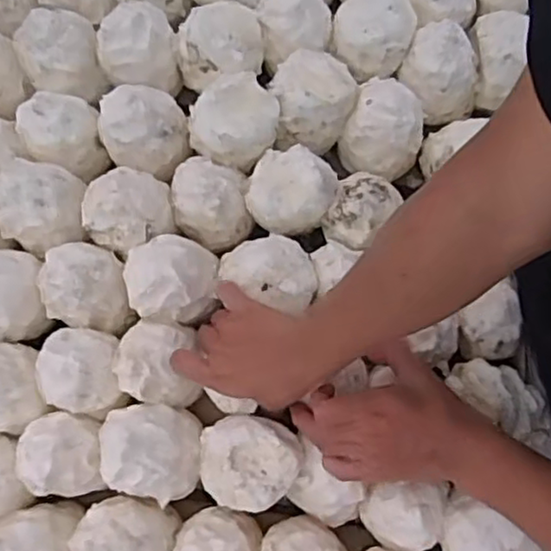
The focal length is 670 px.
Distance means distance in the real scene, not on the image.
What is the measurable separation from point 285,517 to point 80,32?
53.1cm

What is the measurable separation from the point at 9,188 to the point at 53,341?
0.497ft

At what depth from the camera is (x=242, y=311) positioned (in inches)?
24.53

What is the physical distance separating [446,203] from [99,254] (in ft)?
1.263

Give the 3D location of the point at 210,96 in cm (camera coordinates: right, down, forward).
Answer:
(-6.3, -17.6, 66.3)

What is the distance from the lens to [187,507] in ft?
2.197

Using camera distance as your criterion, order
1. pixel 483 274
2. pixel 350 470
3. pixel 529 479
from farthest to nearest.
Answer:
1. pixel 350 470
2. pixel 529 479
3. pixel 483 274

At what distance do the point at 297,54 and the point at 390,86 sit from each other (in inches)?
3.90

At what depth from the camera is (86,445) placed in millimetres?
625

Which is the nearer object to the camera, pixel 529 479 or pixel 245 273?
pixel 529 479

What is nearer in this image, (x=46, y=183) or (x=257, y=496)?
(x=257, y=496)

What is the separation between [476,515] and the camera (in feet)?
1.877

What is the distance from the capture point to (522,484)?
19.34 inches

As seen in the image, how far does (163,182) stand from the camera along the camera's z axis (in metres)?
0.702

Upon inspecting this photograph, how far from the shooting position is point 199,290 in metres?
0.650

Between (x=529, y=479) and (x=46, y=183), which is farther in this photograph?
(x=46, y=183)

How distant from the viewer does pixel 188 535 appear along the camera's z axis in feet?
2.007

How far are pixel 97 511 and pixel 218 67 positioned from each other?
0.440 meters

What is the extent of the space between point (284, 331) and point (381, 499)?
7.01 inches

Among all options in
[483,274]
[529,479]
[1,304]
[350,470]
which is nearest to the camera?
[483,274]

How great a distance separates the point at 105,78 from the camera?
72.1 cm

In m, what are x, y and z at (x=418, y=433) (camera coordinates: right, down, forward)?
(0.116, 0.129, 0.546)

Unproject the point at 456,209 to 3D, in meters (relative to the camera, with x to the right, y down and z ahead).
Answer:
(0.103, -0.037, 0.379)
